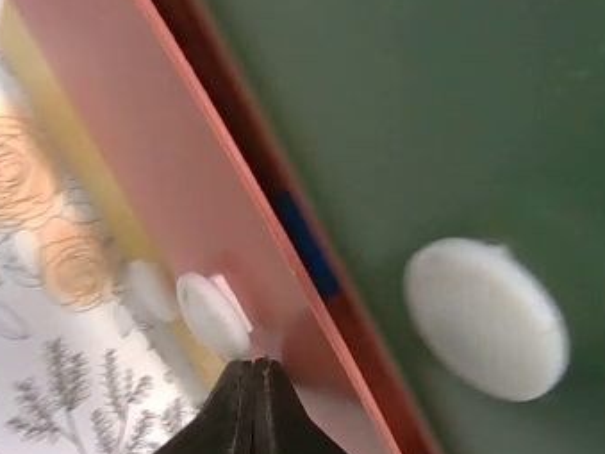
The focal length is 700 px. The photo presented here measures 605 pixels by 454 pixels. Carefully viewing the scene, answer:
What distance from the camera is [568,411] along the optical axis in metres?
0.09

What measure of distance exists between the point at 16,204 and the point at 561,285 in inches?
7.96

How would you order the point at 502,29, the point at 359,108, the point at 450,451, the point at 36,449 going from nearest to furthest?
1. the point at 502,29
2. the point at 359,108
3. the point at 450,451
4. the point at 36,449

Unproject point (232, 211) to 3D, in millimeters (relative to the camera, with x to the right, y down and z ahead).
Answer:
(-13, -3, 128)

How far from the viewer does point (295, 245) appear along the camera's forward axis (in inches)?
4.80

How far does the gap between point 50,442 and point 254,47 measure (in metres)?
0.18

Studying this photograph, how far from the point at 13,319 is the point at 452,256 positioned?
0.629 ft

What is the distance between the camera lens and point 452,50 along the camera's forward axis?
0.07 metres

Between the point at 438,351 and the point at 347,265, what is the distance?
0.03 meters

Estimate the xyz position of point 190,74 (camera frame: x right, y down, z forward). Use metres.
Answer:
(-0.019, -0.026, 0.120)

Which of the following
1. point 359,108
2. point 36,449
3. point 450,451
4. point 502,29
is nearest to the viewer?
point 502,29

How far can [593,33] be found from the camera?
61 millimetres

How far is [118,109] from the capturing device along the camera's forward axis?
0.15 meters

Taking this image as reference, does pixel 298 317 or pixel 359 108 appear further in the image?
pixel 298 317

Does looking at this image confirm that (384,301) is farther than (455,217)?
Yes

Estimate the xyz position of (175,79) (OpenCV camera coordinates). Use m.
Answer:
(-0.022, -0.025, 0.122)

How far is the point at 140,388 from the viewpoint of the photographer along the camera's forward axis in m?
0.25

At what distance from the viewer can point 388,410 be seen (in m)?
0.12

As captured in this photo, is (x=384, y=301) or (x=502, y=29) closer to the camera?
(x=502, y=29)

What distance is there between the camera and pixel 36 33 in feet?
0.56

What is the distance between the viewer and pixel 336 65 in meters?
0.09

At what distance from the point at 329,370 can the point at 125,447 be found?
0.486ft

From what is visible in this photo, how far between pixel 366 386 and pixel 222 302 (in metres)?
0.04
